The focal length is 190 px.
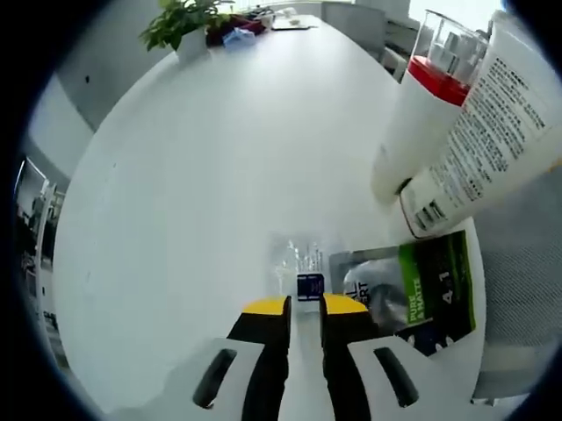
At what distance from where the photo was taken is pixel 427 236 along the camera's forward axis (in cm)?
11.6

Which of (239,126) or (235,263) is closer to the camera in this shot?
(235,263)

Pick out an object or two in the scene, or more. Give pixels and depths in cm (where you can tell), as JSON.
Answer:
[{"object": "potted plant", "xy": [175, 21]}, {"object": "blue square", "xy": [310, 287], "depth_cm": 14.3}, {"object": "flat green-and-black sachet", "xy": [422, 289], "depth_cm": 13.0}, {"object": "white round table", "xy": [193, 158], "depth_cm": 20.4}, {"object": "white tube", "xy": [492, 132]}]

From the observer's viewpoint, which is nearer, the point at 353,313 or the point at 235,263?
the point at 353,313

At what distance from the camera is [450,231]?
0.494 feet

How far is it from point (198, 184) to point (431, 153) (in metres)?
0.218

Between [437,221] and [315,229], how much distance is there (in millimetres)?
100

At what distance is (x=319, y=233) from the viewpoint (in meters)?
0.160

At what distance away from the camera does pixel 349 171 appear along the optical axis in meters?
0.182

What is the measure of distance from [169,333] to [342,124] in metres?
0.312

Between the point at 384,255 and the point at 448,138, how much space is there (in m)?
0.109

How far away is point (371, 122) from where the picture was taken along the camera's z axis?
0.689ft

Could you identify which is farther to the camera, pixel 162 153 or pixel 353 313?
pixel 162 153

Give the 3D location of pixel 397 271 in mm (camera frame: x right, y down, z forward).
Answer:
(85, 47, 140)

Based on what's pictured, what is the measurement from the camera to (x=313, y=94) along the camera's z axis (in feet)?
0.783

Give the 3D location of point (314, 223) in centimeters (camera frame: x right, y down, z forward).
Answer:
(1.4, 0.6, 16.4)

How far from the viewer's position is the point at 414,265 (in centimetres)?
14.0

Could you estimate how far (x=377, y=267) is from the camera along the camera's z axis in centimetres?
14.3
